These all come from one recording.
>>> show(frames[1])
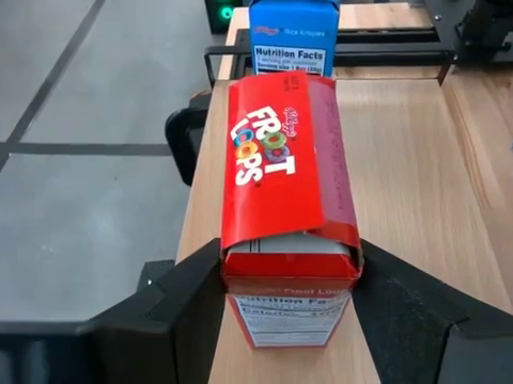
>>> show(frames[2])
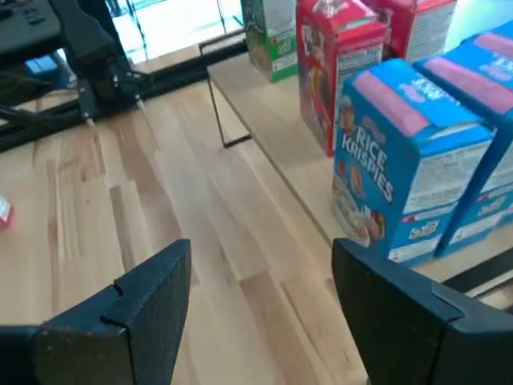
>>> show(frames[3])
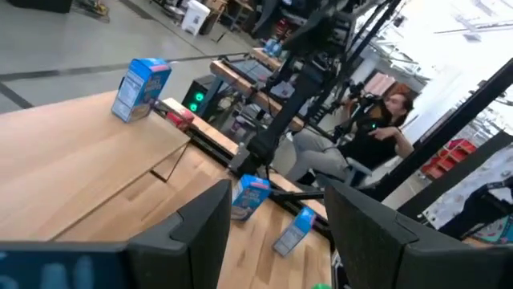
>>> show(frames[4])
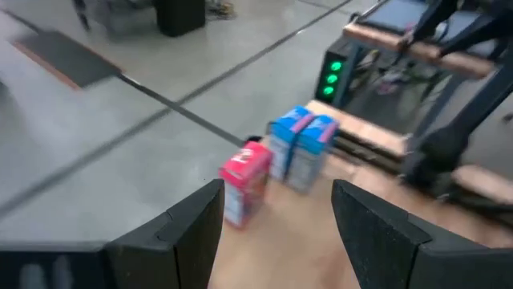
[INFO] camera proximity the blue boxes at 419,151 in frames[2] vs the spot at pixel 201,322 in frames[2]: The blue boxes at 419,151 in frames[2]
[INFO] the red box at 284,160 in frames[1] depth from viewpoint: 9.5 cm
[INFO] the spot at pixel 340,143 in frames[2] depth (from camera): 23.7 cm
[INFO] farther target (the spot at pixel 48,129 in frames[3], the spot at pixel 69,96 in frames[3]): The spot at pixel 69,96 in frames[3]
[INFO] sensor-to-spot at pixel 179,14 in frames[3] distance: 527.0 cm
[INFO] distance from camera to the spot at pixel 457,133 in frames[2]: 16.3 cm
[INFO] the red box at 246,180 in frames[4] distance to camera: 33.2 cm
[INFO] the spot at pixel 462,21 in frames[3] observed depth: 453.2 cm
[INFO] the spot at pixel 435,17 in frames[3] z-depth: 465.1 cm
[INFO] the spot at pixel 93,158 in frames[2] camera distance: 61.2 cm
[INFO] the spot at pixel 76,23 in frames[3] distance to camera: 298.2 cm
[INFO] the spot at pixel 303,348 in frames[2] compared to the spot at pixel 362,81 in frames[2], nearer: The spot at pixel 362,81 in frames[2]
